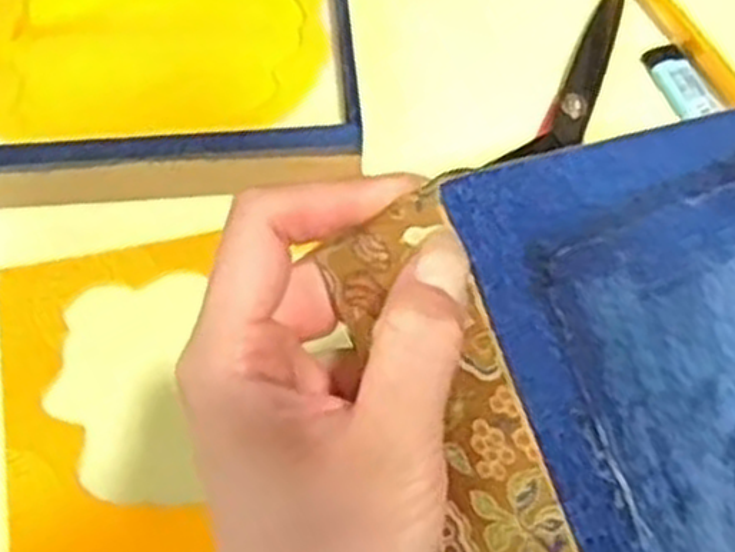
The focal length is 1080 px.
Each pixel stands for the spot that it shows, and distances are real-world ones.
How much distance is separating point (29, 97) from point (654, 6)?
1.252 ft

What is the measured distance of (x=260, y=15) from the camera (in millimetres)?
669

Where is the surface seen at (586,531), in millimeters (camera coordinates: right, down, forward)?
(53, 62, 267)

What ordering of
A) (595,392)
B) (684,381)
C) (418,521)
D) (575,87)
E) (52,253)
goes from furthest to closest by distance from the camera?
(575,87), (52,253), (684,381), (595,392), (418,521)

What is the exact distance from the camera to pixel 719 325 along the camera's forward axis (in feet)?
1.141

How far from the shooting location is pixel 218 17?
66.9 centimetres

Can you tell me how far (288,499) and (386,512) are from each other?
23 millimetres

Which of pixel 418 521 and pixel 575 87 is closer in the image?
pixel 418 521

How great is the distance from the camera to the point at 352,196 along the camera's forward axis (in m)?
0.278

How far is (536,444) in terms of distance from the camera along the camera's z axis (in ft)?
0.875

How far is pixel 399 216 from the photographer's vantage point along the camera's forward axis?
0.276 m

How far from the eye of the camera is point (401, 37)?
0.696 m

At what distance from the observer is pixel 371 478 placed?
25.1 cm

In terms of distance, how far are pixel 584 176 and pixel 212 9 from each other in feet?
1.353

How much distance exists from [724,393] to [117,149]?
1.162 ft

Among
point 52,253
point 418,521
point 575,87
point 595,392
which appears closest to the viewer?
point 418,521

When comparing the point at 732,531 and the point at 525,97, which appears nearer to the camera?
the point at 732,531

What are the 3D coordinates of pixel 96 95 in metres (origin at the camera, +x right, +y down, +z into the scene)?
(-0.160, -0.107, 0.633)

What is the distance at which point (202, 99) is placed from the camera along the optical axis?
63.7cm

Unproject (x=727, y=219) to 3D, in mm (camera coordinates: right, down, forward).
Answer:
(121, -19, 374)

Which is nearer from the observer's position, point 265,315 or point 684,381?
point 265,315

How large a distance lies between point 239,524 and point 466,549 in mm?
63
